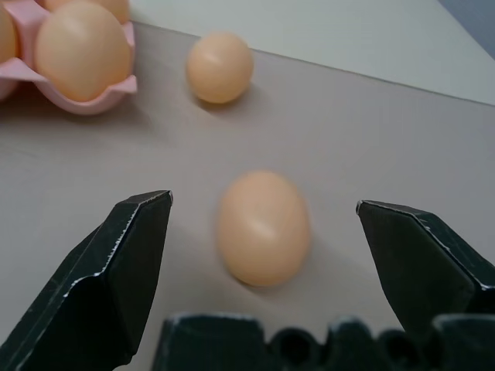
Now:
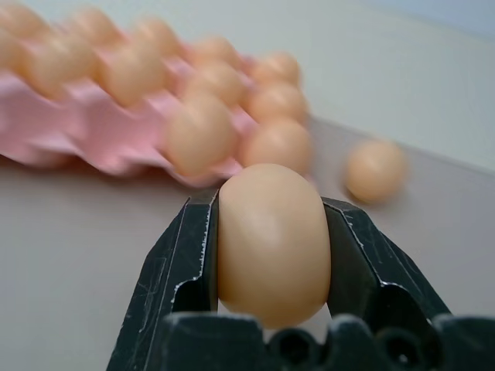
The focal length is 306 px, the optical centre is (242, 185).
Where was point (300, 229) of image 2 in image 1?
moved
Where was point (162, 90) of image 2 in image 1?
out of view
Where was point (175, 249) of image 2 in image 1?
on the gripper
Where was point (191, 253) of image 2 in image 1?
on the gripper
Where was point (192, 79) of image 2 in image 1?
out of view
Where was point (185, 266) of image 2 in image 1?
on the gripper
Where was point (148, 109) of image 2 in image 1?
out of view
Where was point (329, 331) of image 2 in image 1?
on the gripper
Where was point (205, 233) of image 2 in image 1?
on the gripper
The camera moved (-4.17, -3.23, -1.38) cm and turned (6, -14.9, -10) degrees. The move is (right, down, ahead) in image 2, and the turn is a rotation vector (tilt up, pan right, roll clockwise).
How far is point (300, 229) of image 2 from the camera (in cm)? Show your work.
Match in image 1: it moved, so can't triangulate
Depth by eye ≈ 7.6 cm
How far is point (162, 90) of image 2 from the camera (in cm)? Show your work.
Match in image 1: out of view, so can't triangulate
Depth by eye ≈ 20.3 cm
